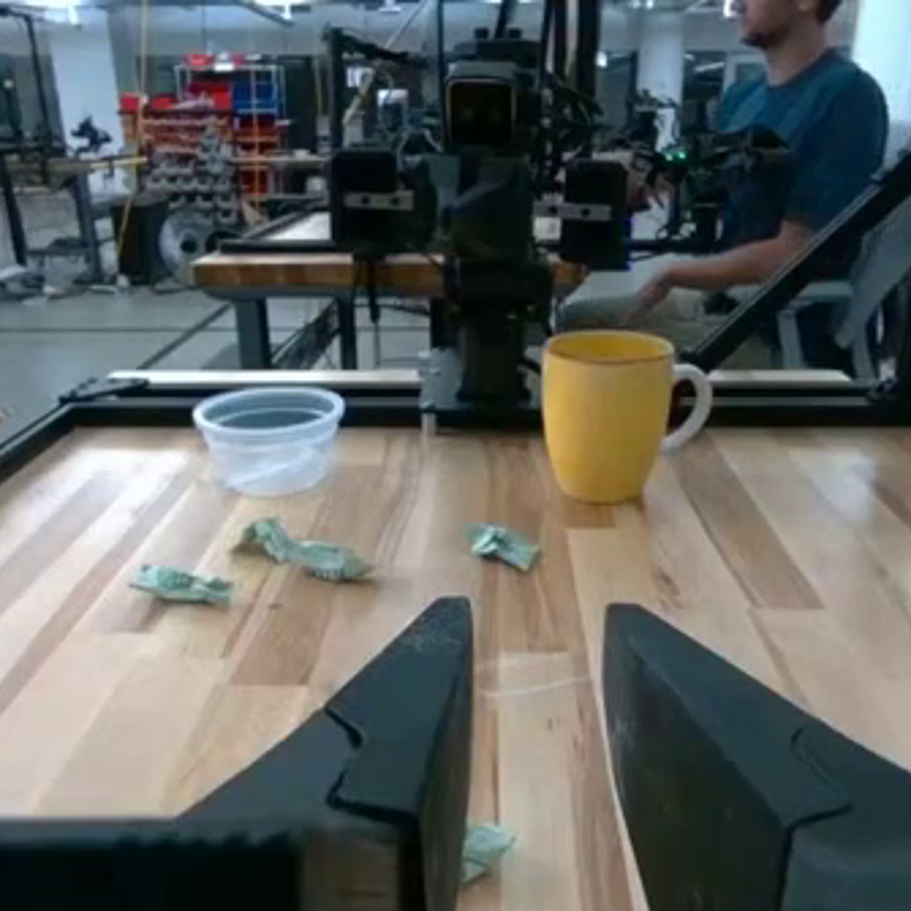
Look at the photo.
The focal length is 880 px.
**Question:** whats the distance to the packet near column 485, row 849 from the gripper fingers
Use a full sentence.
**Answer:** The gap from the gripper tips to the packet near column 485, row 849 is around 0.229 m.

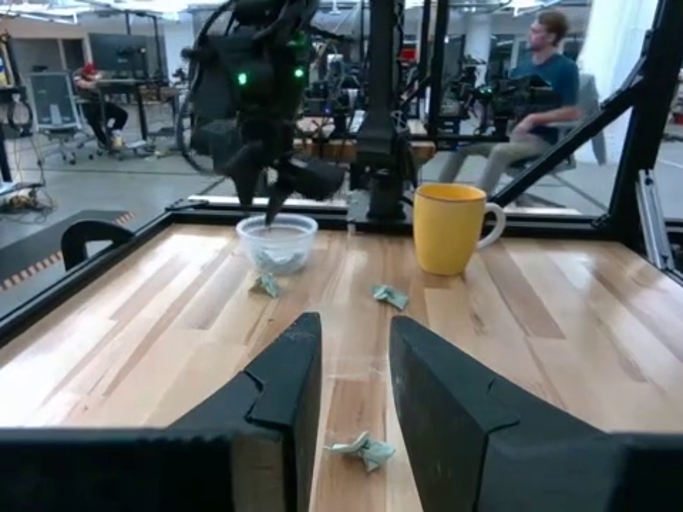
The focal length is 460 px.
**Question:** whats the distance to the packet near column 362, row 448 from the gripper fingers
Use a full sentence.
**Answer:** The gap from the gripper tips to the packet near column 362, row 448 is around 0.236 m.

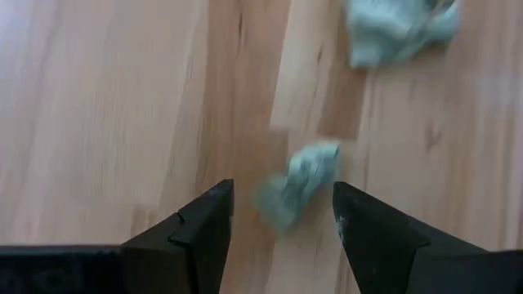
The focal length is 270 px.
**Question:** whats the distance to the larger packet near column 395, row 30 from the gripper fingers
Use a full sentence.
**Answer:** The gap from the gripper tips to the larger packet near column 395, row 30 is around 0.083 m.

